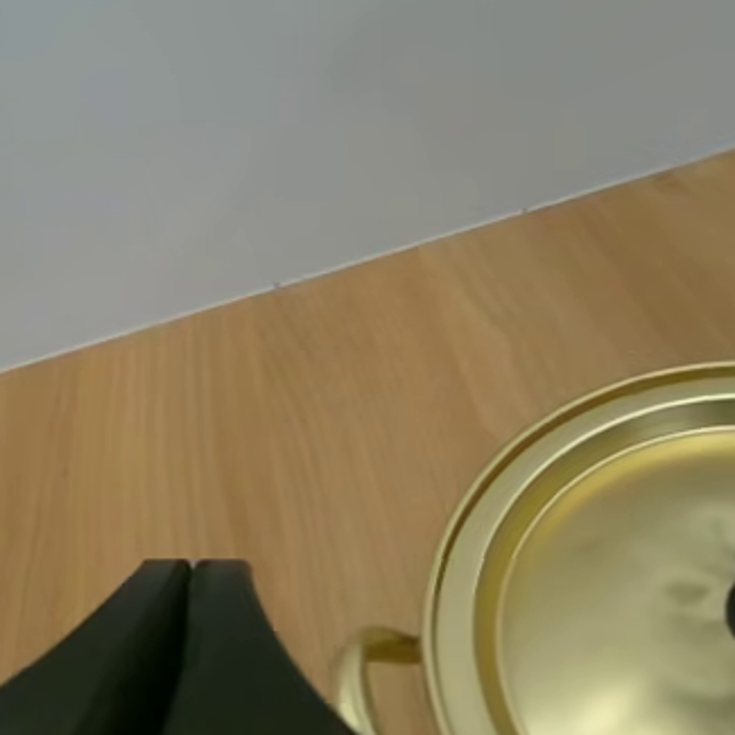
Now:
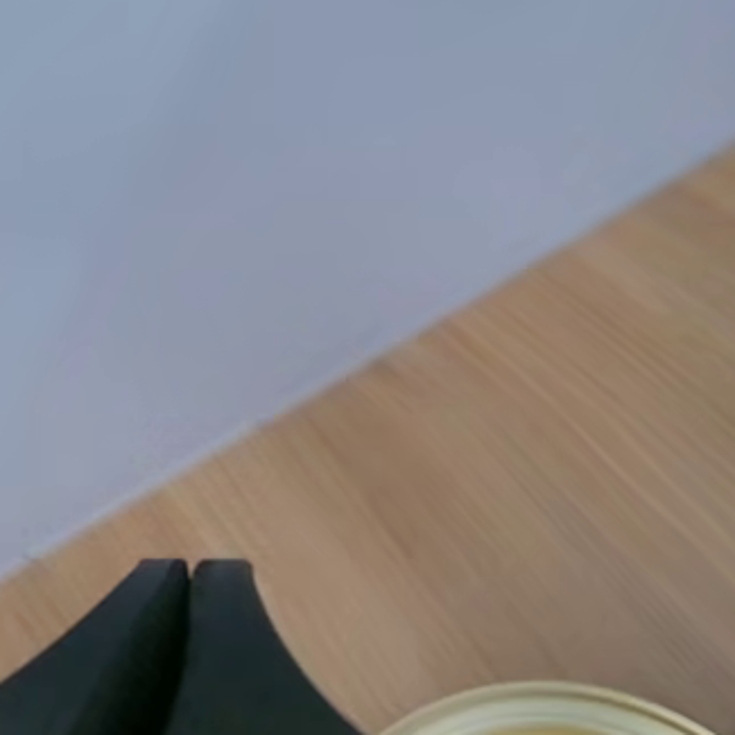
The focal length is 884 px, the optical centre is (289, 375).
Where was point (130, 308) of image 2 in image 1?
[436, 28]
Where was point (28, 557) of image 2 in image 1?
[277, 287]
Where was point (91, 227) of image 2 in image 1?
out of view
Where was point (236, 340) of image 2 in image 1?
[528, 102]
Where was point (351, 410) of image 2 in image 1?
[629, 211]
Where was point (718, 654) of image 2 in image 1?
out of view
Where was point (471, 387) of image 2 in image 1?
out of view
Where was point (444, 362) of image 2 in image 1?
out of view
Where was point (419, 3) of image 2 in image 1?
out of view
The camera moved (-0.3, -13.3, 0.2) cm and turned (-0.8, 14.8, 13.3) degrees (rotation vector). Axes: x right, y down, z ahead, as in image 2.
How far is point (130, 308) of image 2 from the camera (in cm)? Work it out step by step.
In image 1: (436, 28)
Lens distortion: small
With the camera's turn undone = (436, 28) rotated by (0.8, -14.8, -13.3) degrees = (122, 15)
Shift in y = 15 − 308 = -293 px
Pixels from centre = 15 − 375 = -360 px
Depth = (focal length × move down − pixels from centre × move ahead) / shift = (884 × (-13.3) − (-360) × 0.2) / (-293) = (-11757.2 − (-72)) / (-293) = -11685.2 / (-293) = 39.9 cm
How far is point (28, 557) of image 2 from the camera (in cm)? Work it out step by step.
In image 1: (277, 287)
Lens distortion: small
With the camera's turn undone = (277, 287) rotated by (0.8, -14.8, -13.3) degrees = (22, 303)
Shift in y = 303 − 557 = -254 px
Pixels from centre = 303 − 375 = -72 px
Depth = (focal length × move down − pixels from centre × move ahead) / shift = (884 × (-13.3) − (-72) × 0.2) / (-254) = (-11757.2 − (-14.4)) / (-254) = -11742.8 / (-254) = 46.2 cm
